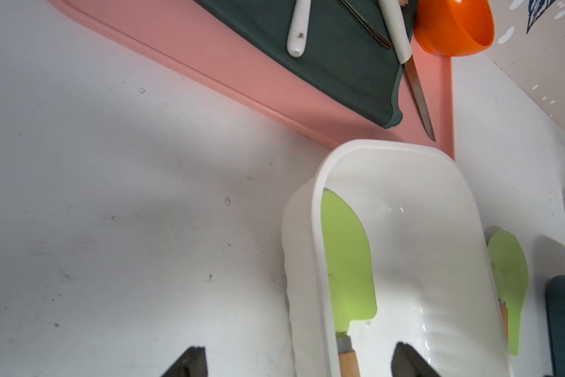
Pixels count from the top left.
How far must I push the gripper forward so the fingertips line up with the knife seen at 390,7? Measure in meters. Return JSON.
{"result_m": 0.286}
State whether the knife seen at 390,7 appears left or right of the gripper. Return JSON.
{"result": "right"}
